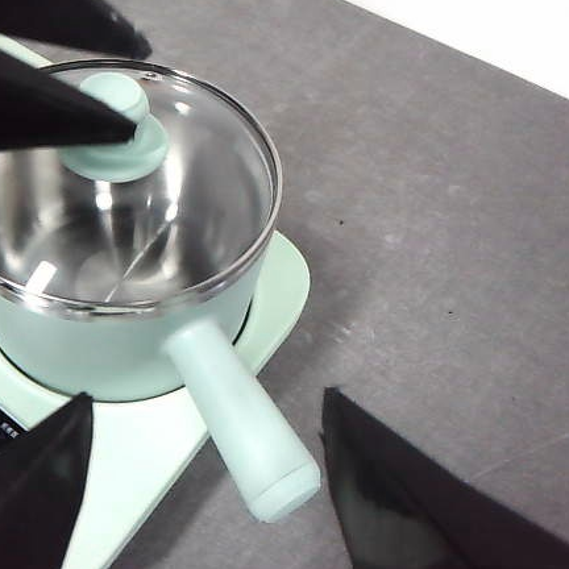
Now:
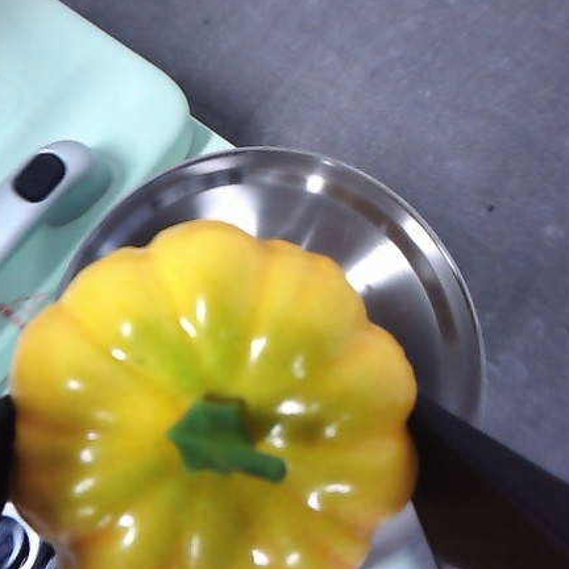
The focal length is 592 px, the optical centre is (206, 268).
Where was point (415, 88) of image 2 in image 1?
[281, 146]
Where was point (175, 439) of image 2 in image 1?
out of view
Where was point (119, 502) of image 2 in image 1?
out of view
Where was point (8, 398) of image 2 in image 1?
on the gripper
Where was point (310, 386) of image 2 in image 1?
out of view
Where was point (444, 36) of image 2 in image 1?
[303, 117]
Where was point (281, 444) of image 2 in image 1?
out of view
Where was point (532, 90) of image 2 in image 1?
[370, 151]
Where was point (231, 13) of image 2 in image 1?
hidden
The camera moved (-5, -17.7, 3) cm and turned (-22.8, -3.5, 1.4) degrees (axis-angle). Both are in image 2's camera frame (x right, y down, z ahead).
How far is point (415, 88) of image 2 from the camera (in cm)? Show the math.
In image 1: (281, 146)
Lens distortion: small
With the camera's turn undone = (281, 146) rotated by (22.8, 3.5, -1.4) degrees = (330, -144)
Shift in y = -144 - 88 = -232 px
Pixels from centre = -144 - 268 = -412 px
Depth = (focal length · move down - pixels from centre · move ahead) / shift = (592 · (-17.7) - (-412) · 3) / (-232) = (-10478.4 - (-1236)) / (-232) = -9242.4 / (-232) = 39.8 cm
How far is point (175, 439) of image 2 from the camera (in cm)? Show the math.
In image 1: out of view, so can't triangulate
Depth by eye ≈ 8.9 cm
